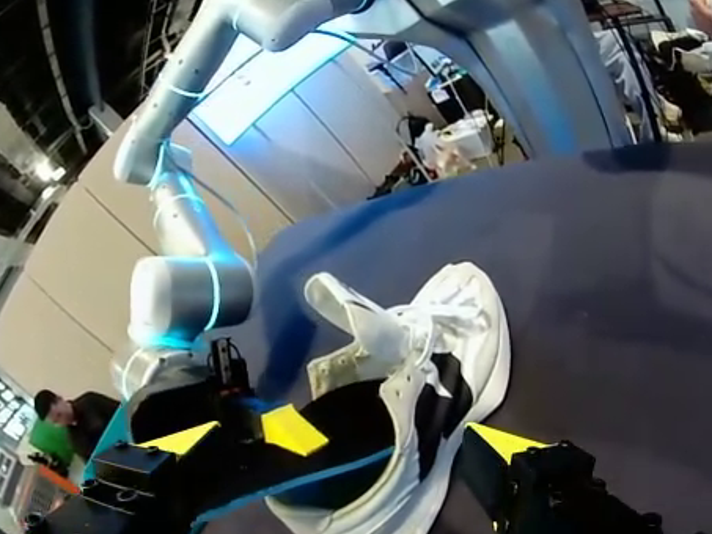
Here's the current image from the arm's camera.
**I'd like the distance from the camera to the shoe at (450, 374). Tell me briefly.**
The shoe at (450, 374) sits about 231 millimeters away.

**What's the camera's distance to the spot at pixel (585, 391)? Tell me briefly.**
The camera is 199 millimeters from the spot at pixel (585, 391).

**Please identify which of the spot at pixel (499, 145) and the spot at pixel (447, 487) is nearest the camera. Tell me briefly.**
The spot at pixel (447, 487) is closest.

